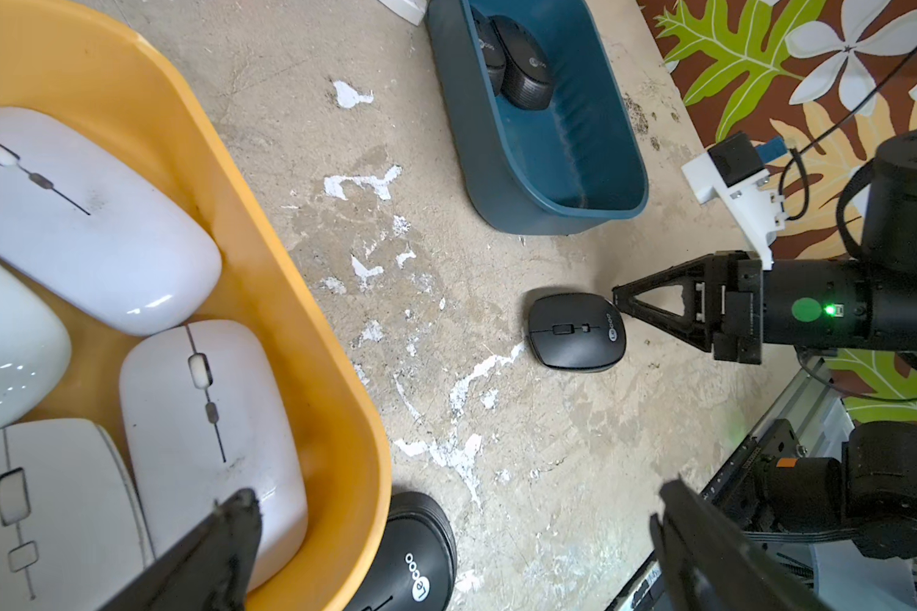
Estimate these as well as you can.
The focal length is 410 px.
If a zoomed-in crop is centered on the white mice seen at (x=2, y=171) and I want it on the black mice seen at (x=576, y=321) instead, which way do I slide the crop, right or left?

right

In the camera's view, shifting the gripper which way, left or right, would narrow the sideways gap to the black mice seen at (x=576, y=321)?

right

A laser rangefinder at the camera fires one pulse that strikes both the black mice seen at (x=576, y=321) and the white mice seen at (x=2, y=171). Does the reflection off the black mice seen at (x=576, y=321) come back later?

yes

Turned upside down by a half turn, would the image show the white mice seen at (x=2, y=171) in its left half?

no

